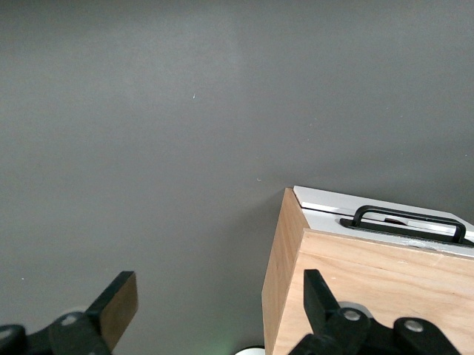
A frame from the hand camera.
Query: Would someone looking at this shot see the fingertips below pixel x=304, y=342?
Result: no
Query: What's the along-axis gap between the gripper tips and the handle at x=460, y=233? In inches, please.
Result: 10.1
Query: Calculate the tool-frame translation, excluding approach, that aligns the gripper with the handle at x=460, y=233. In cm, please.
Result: right: 33.8 and down: 3.9
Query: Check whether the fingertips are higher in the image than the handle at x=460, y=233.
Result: no
